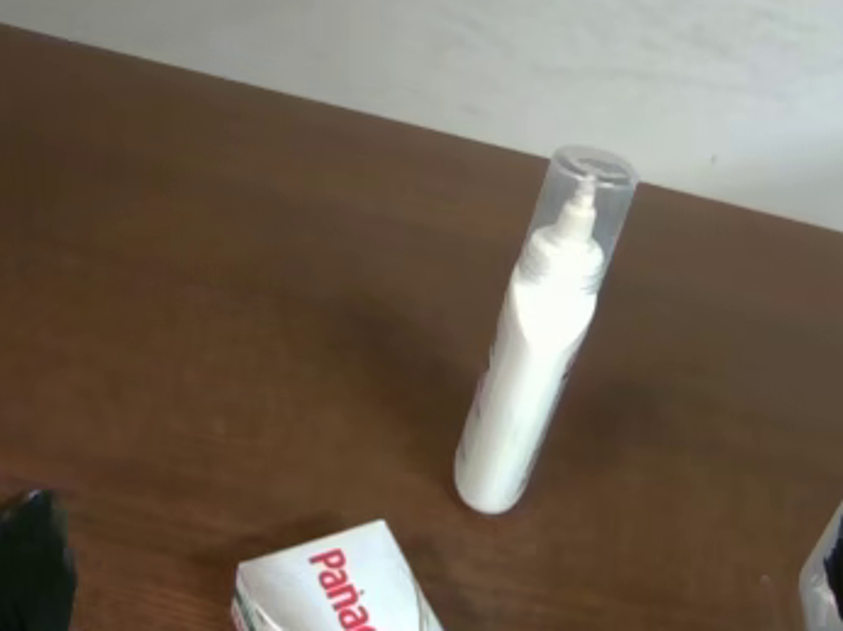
Compared with the fingertips, the white spray bottle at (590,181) sits off to the side by 4.2 cm right.
Counting only the direction the gripper points, the white spray bottle is ahead of the jaw tips by 16.9 cm.
